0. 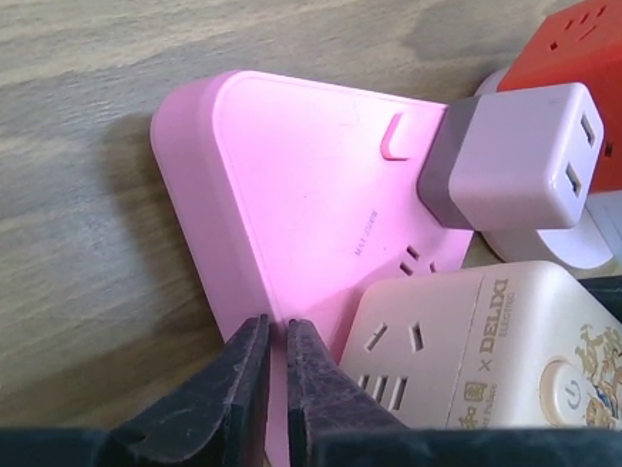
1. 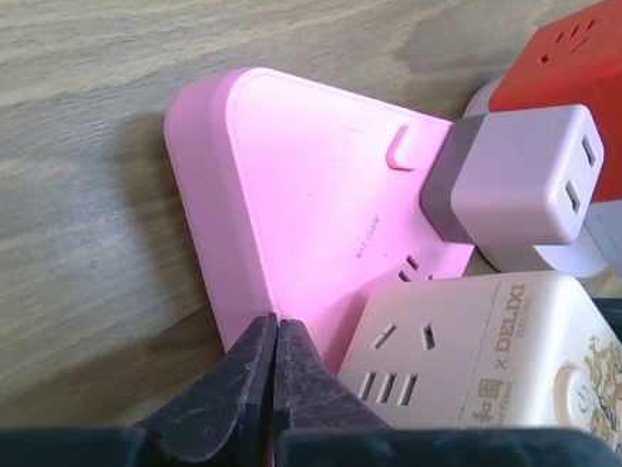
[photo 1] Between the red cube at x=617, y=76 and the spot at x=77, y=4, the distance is seventeen centimetres.
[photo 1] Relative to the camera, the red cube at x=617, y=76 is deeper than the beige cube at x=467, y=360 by six centimetres.
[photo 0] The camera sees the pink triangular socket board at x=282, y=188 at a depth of fifteen centimetres.
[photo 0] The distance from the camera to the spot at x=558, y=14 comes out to twenty-three centimetres.
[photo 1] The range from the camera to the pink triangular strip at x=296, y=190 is fifteen centimetres.
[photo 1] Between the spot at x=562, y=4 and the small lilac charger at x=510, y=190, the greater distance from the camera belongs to the spot at x=562, y=4.
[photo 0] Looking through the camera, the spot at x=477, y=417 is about eleven centimetres away.
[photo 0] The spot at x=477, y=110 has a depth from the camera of nineteen centimetres.
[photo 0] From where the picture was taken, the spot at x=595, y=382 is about twelve centimetres away.
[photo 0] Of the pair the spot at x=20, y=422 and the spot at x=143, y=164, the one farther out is the spot at x=143, y=164.
